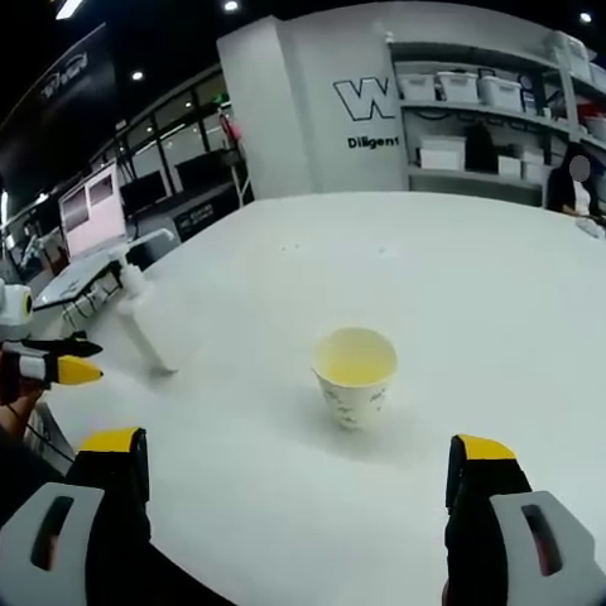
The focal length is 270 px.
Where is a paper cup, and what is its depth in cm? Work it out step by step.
Pixel: (354, 359)
Edge pixels: (335, 415), (366, 329)
Size in pixels = √((366 − 335)² + (415 − 329)²) = 91 px
Actual size ≈ 8.4 cm
Depth = focal length × actual size / size in pixels = 270 × 8.4 / 91 = 24.9 cm
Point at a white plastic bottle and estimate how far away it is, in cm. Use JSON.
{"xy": [152, 322], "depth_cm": 32.8}
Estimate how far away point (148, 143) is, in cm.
336.0
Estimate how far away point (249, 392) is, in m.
0.315
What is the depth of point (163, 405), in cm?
31.8
